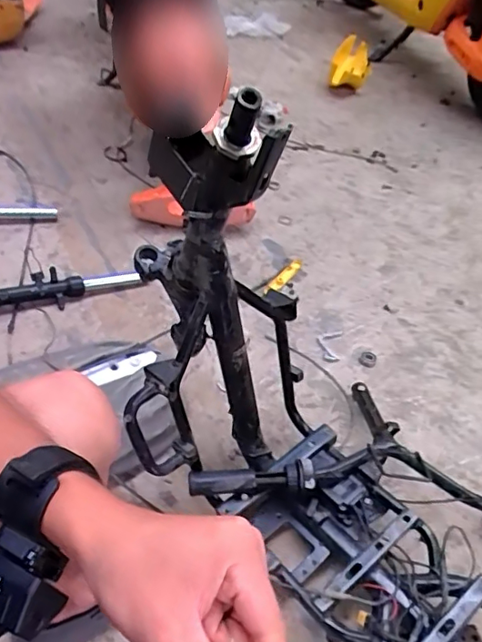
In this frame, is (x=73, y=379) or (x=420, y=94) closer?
(x=73, y=379)

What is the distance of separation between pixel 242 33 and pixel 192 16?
0.903 metres

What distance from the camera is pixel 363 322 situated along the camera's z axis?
1170mm

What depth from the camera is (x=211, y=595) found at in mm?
248

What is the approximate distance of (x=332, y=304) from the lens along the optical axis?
119.1cm

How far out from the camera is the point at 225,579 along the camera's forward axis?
24.6cm

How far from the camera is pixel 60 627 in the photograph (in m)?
0.671

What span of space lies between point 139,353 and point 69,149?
76.9 cm

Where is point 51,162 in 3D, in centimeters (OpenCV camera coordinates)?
(-49.1, -41.0, 139.6)

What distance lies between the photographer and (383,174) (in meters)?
1.538

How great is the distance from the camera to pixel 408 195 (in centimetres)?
147.7

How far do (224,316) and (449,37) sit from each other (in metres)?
1.367

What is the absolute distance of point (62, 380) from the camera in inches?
16.13

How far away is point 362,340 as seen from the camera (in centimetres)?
114.2

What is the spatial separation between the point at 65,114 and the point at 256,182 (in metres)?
1.231

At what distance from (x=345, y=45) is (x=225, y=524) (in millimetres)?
1719

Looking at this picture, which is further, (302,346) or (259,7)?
(259,7)

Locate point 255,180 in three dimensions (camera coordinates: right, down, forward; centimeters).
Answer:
(1.3, -13.3, 52.0)

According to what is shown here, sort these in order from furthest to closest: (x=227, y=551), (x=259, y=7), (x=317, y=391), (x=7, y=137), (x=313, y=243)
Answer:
(x=259, y=7)
(x=7, y=137)
(x=313, y=243)
(x=317, y=391)
(x=227, y=551)

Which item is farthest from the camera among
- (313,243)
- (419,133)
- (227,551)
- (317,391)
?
(419,133)

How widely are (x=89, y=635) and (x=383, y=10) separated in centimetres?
202.4

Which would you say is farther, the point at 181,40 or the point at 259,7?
the point at 259,7

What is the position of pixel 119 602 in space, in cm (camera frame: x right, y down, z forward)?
(-5.7, 13.3, 24.6)
